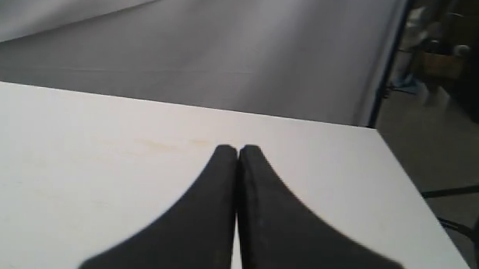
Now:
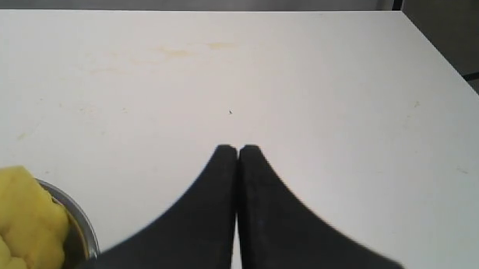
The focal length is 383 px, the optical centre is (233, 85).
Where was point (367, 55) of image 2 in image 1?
[340, 171]
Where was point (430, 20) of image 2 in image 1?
[406, 130]
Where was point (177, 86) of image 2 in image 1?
[159, 182]
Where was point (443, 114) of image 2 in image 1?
[407, 241]
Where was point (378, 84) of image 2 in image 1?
[349, 202]
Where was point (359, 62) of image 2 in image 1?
[333, 177]
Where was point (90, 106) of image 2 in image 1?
[72, 194]
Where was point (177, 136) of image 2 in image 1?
hidden
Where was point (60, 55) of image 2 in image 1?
[51, 137]
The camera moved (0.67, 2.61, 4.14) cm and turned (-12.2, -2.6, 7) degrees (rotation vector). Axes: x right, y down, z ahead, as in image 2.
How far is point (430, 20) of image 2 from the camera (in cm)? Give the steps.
Same point in image 1: (406, 130)
Lens distortion: small
Without the rotation = (406, 130) rotated by (12.2, 2.6, -7) degrees = (427, 25)
Disparity in y = 25 − 20 = 5 px, too small to triangulate
Depth ≈ 280.2 cm
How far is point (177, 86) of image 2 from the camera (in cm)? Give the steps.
Same point in image 1: (159, 182)
Lens distortion: small
Without the rotation = (159, 182) rotated by (12.2, 2.6, -7) degrees = (186, 105)
Disparity in y = 105 − 86 = 19 px
Pixels from centre = 105 − 85 = 20 px
Depth = (focal length × move down − pixels from centre × move ahead) / disparity = (383 × 2.61 − 20 × 4.14) / 19 = (999.63 − 82.8) / 19 = 916.83 / 19 = 48.3 cm
